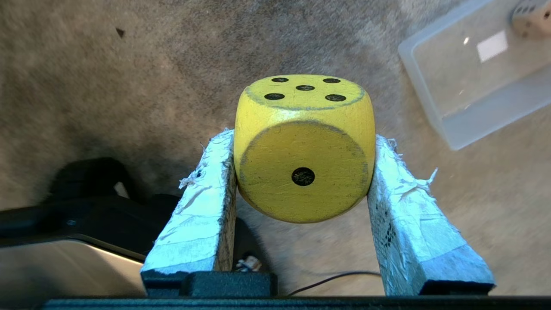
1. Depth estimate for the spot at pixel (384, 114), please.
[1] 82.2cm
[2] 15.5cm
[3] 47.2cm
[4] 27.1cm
3
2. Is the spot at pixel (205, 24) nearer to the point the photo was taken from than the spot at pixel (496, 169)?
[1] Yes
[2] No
1
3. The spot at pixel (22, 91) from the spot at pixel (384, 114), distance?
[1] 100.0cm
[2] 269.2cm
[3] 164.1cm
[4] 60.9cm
4
